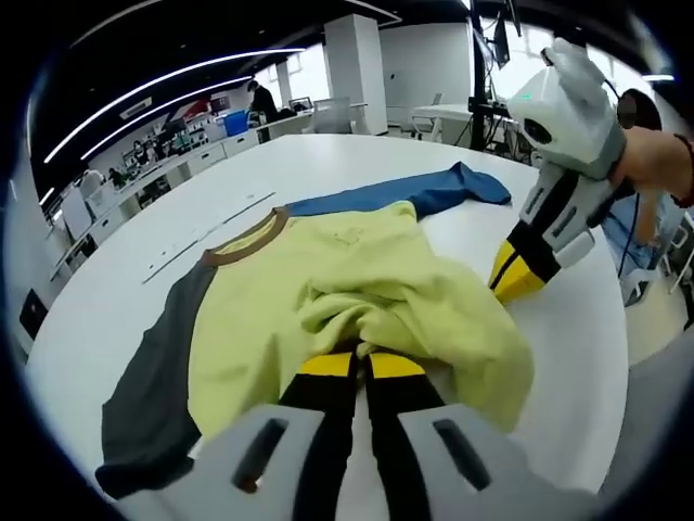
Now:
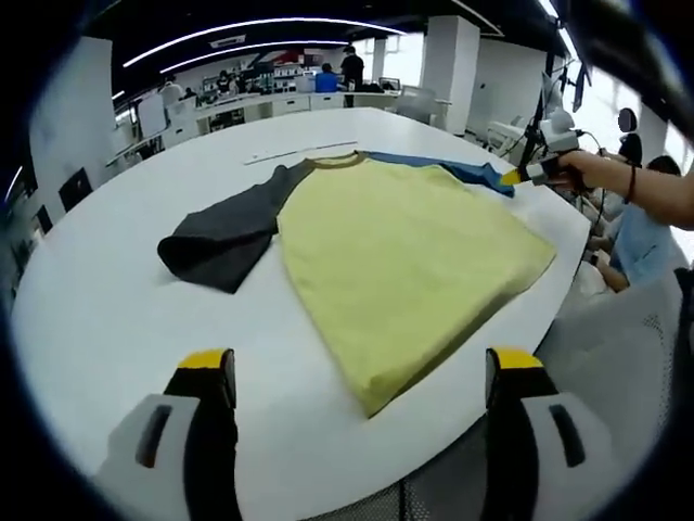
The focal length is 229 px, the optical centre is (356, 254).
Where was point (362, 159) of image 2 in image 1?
[284, 222]
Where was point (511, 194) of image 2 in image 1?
[509, 201]
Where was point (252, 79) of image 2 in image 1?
[168, 142]
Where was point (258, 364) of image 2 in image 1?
out of view
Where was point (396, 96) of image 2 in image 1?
[310, 114]
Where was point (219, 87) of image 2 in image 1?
[137, 160]
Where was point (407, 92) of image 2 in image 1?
[320, 107]
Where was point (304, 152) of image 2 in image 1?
[207, 238]
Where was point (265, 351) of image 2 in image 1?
out of view
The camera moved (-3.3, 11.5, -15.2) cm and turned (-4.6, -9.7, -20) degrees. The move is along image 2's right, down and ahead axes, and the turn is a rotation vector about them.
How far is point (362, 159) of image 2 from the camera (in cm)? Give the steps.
Same point in image 1: (284, 222)
Lens distortion: too large to triangulate
Depth by eye ≈ 44.7 cm
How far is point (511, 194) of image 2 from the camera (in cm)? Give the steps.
Same point in image 1: (509, 201)
Lens distortion: too large to triangulate
Depth by eye ≈ 39.7 cm
